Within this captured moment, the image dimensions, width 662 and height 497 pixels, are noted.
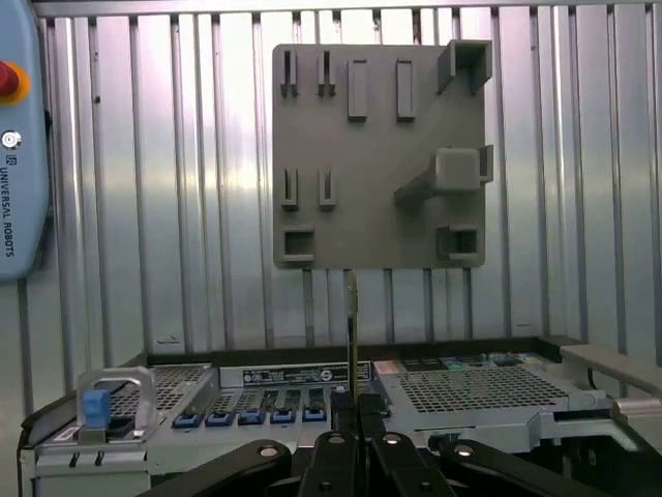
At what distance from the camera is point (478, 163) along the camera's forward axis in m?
0.26

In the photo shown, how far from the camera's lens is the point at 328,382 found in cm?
38.6

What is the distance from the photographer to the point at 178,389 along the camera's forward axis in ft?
1.06

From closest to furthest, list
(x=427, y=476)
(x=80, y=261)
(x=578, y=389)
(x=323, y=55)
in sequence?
(x=427, y=476) → (x=578, y=389) → (x=323, y=55) → (x=80, y=261)

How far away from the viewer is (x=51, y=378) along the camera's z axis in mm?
395

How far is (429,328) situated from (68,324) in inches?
13.97

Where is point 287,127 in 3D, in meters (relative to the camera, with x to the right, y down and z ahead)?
(-0.041, -0.122, 0.396)

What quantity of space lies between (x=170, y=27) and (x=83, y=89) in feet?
0.34

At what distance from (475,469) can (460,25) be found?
0.43 m

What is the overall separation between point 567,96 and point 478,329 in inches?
9.94

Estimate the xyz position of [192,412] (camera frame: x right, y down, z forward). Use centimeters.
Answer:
(-9.9, 11.4, 29.5)

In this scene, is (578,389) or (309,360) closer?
(578,389)

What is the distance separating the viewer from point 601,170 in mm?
413

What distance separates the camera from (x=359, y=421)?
13.9 cm

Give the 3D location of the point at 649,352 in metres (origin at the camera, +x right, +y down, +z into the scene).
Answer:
(0.326, 0.100, 0.413)

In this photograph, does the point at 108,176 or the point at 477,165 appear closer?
the point at 477,165

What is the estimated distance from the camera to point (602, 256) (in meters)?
0.41

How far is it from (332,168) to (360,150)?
0.124ft

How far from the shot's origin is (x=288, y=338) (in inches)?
15.90

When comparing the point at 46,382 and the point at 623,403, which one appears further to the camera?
the point at 46,382

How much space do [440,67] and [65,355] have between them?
17.97 inches

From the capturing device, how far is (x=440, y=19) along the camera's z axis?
0.41m

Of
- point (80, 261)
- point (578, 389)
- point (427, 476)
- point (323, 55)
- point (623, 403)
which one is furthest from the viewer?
point (80, 261)
